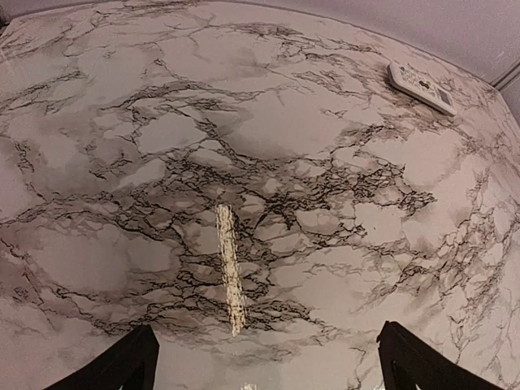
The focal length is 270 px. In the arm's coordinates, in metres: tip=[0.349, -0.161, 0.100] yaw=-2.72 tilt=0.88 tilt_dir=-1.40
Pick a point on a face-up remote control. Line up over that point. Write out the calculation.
Face-up remote control: at (405, 79)
Going straight down, the gripper lands at: (230, 331)
Error right in the picture ≈ 0.219 m
Error up in the picture ≈ 0.293 m
Picture right, in the arm's axes = (cos(yaw), sin(yaw)) = (cos(-2.72), sin(-2.72)) = (-0.912, -0.409)
Picture up, in the arm's axes = (-sin(yaw), cos(yaw)) = (0.409, -0.912)
Move = error right × picture right + error up × picture up = 0.219 × (-0.912, -0.409) + 0.293 × (0.409, -0.912) = (-0.080, -0.357) m
New position = tip + move = (0.349, -0.161) + (-0.080, -0.357) = (0.269, -0.518) m
Length of the move = √((-0.080)² + (-0.357)²) = 0.366 m
Lined up before moving (within 0.02 m)? 0.366 ≥ 0.02, so no
